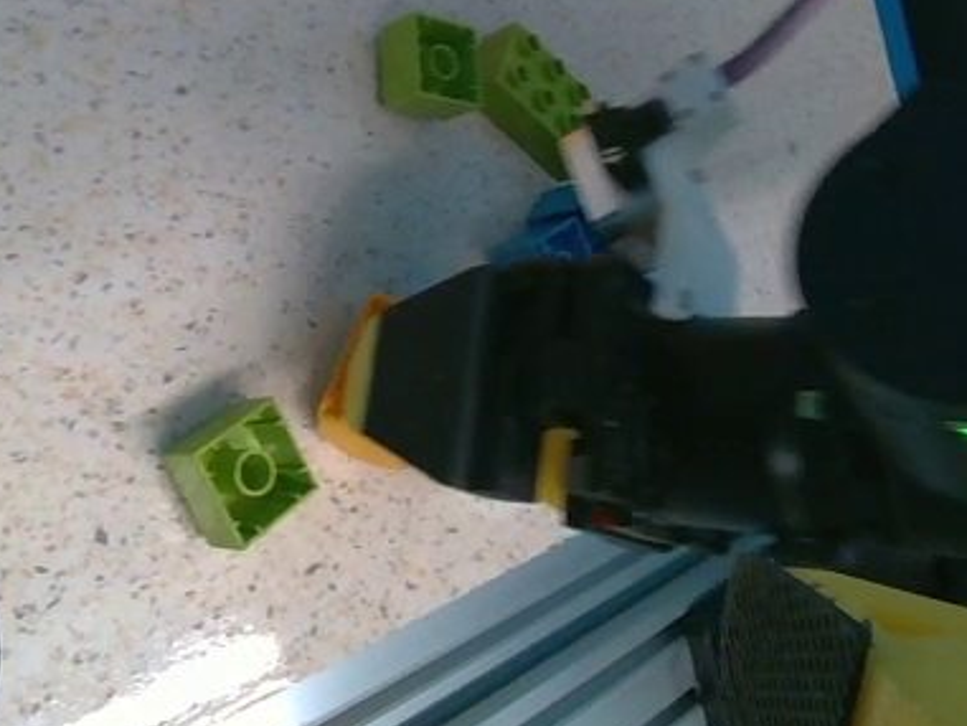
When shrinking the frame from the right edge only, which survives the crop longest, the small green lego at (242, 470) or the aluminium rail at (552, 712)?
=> The small green lego.
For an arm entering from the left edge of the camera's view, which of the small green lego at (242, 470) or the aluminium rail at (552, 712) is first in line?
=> The small green lego.
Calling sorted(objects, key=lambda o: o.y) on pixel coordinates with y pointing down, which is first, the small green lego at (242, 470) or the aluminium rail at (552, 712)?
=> The small green lego.
